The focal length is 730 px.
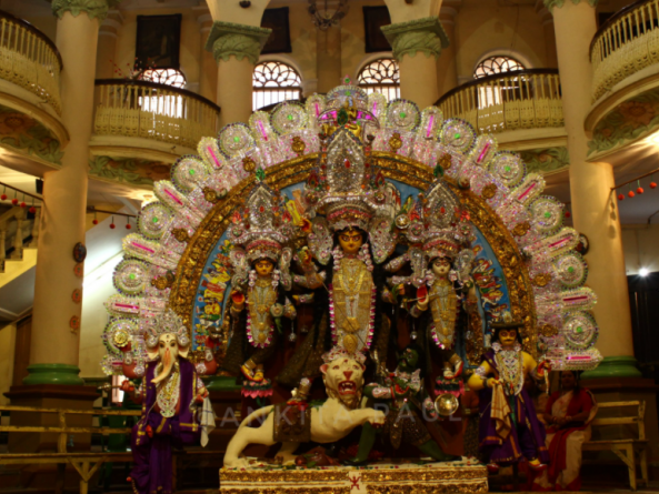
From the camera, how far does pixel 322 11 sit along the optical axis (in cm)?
1646

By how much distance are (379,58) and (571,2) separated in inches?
232

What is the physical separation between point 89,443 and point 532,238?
22.2 ft

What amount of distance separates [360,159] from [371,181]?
24 cm

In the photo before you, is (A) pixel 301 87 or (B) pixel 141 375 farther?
(A) pixel 301 87

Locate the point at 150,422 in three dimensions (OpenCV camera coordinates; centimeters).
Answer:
(-136, 134, 557)

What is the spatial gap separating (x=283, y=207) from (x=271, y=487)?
237 cm

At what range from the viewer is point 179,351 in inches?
226

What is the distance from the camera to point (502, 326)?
5709 mm

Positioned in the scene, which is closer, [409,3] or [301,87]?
[409,3]

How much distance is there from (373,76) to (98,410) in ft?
35.0

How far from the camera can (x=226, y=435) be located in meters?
7.78

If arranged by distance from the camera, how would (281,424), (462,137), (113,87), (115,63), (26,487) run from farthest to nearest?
(115,63)
(113,87)
(26,487)
(462,137)
(281,424)

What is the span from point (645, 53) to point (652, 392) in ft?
14.8

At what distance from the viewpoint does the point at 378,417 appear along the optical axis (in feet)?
17.3

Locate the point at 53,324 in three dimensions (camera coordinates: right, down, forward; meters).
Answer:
(-3.89, 1.10, 10.35)

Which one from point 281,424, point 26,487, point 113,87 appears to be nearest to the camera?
point 281,424

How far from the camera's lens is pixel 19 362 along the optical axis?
14.9 m

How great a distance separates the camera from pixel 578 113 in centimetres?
1089

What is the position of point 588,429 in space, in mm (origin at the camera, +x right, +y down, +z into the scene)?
(2629, 1850, 7365)

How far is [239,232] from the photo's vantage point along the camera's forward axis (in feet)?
20.1

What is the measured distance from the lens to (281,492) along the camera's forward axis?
499 cm
